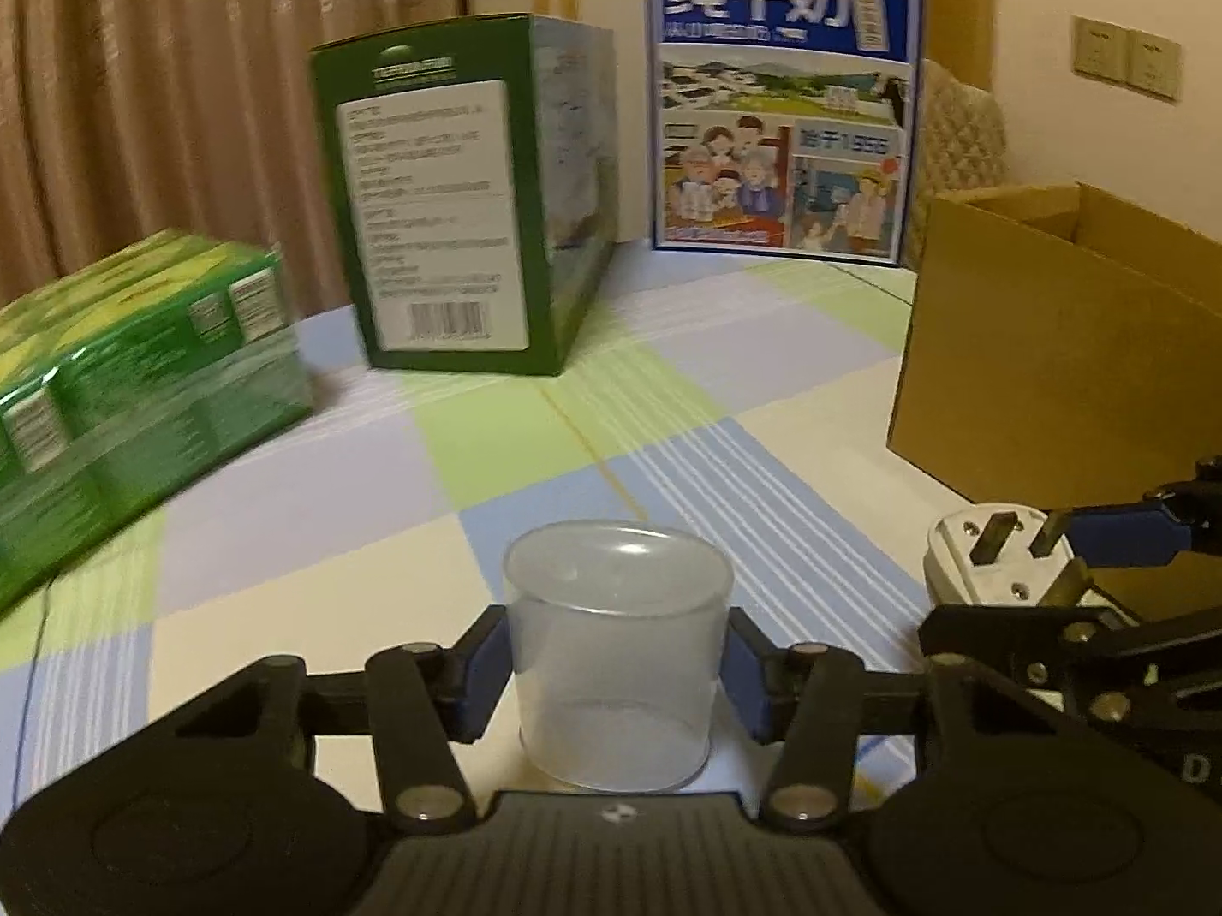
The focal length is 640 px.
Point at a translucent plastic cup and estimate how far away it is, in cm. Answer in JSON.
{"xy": [617, 609], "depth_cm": 12.0}
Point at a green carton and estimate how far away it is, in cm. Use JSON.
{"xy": [132, 373], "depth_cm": 23.6}
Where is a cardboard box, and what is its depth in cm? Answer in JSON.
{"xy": [465, 138], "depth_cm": 28.7}
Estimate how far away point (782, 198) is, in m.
0.503
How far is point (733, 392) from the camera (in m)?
0.349
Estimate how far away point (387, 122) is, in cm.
28.4
